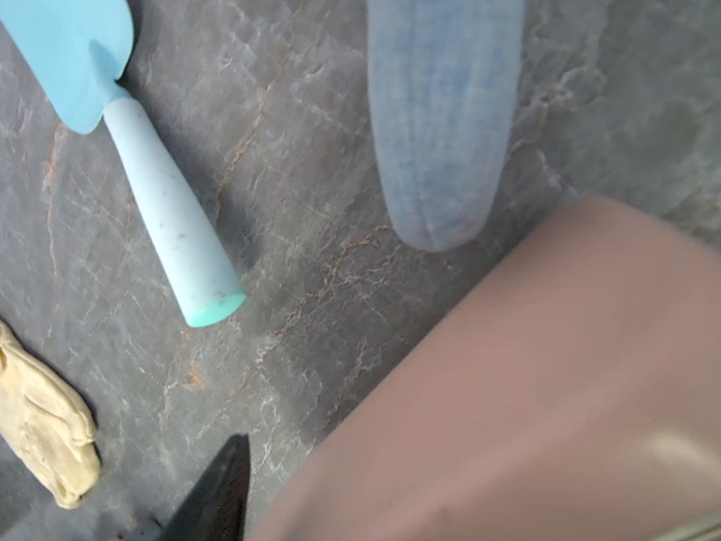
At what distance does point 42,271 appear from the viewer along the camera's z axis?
0.726ft

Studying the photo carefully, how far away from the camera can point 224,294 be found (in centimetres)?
12.8

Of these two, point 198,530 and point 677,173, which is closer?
point 198,530

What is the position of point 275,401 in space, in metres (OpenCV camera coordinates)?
(-0.042, 0.059, 0.170)

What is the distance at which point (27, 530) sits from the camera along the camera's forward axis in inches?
14.30

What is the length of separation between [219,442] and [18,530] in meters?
0.418

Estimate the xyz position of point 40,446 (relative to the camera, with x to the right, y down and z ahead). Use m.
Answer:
(-0.262, 0.135, 0.263)

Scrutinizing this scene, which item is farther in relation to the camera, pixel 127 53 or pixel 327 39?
pixel 127 53

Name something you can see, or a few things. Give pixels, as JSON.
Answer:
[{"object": "blurred lid", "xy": [578, 387]}]

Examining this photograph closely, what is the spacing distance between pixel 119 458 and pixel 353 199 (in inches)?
10.15

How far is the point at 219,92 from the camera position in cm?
13.7

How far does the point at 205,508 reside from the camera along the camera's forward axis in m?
0.066

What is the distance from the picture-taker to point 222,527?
7.3 cm

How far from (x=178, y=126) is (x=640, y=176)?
16.7cm

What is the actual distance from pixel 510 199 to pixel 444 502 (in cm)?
8.0

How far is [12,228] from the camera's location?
0.222m

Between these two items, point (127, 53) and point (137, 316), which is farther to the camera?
point (137, 316)

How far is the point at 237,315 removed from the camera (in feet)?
0.541
